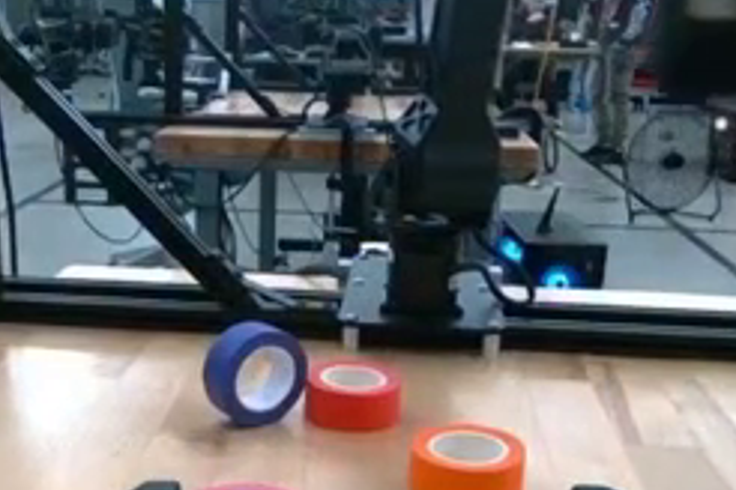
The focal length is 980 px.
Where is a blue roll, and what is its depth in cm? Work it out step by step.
Position in the image: (255, 401)
Opposite edges: (204, 374), (306, 374)
Size in pixels = 306 - 204 = 102 px
Real size ≈ 6.2 cm
Depth = focal length * real size / size in pixels = 980 * 6.2 / 102 = 59.6 cm
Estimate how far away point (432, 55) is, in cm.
67.6
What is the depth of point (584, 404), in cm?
64.8
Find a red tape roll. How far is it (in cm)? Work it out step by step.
Position in the image: (354, 395)
Opposite edges: (306, 395), (402, 395)
Size in pixels = 402 - 306 = 96 px
Real size ≈ 5.9 cm
Depth = focal length * real size / size in pixels = 980 * 5.9 / 96 = 60.2 cm
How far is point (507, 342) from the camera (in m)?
0.75
